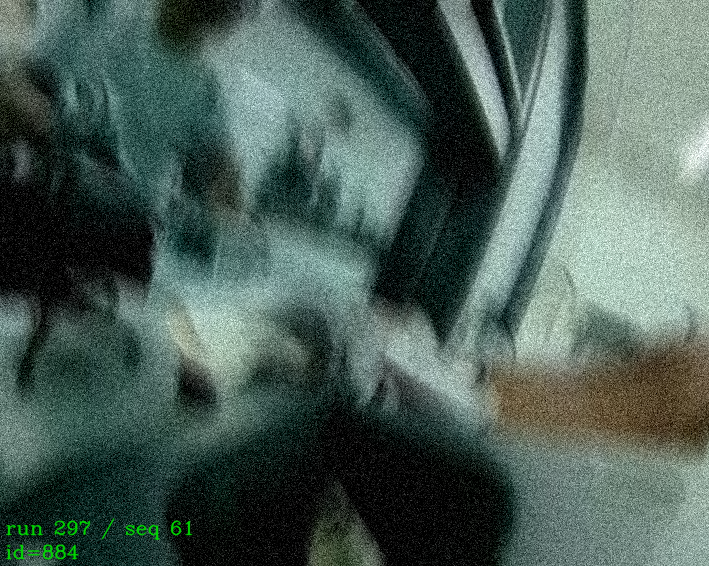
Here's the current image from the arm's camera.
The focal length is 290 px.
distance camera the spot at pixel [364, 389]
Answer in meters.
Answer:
0.16
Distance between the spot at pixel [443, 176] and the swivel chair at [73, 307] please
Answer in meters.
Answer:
1.17
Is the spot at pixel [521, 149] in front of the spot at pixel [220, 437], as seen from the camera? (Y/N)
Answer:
N
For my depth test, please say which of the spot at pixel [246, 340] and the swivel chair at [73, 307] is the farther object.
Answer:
swivel chair at [73, 307]
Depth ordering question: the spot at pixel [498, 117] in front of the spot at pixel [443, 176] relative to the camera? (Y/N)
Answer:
Y
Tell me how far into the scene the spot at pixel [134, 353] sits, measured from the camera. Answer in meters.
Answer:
0.87
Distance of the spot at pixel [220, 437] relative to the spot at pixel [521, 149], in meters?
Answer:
0.62
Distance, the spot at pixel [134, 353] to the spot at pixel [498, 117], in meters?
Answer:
1.24
